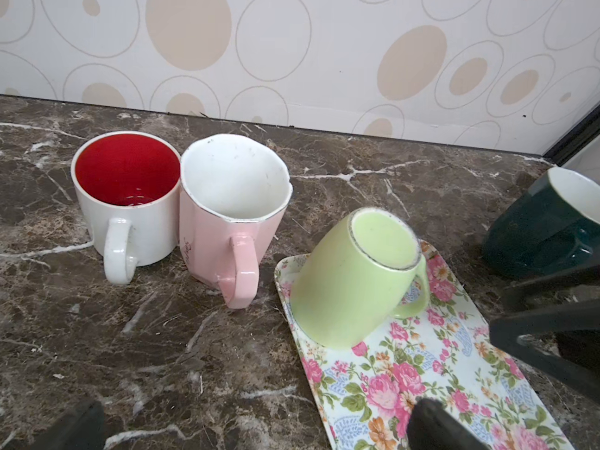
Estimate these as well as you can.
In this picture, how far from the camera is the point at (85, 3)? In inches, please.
~13.2 inches
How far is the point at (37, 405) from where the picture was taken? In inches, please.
~7.3 inches
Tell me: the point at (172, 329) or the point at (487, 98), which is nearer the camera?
the point at (172, 329)
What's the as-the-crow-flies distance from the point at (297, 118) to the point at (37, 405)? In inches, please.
~18.6 inches
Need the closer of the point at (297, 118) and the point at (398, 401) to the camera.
the point at (398, 401)
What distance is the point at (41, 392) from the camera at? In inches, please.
~7.5 inches
